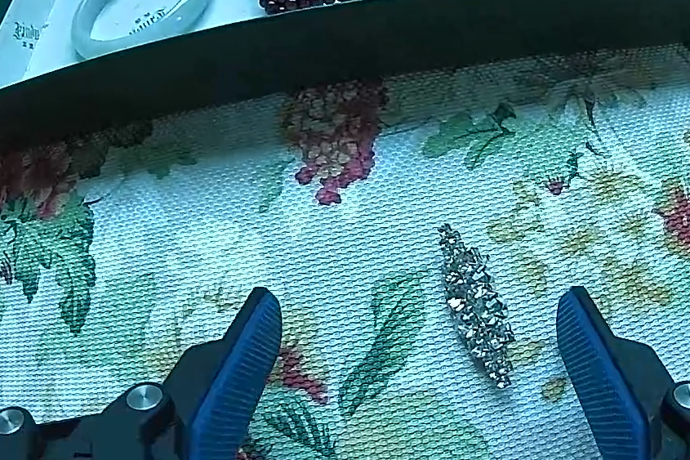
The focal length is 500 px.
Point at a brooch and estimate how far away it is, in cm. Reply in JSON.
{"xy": [474, 303], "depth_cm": 12.8}
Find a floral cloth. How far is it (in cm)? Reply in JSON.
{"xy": [585, 134], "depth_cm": 15.7}
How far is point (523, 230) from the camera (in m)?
0.140
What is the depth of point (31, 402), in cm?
11.0
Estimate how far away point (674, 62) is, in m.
0.174
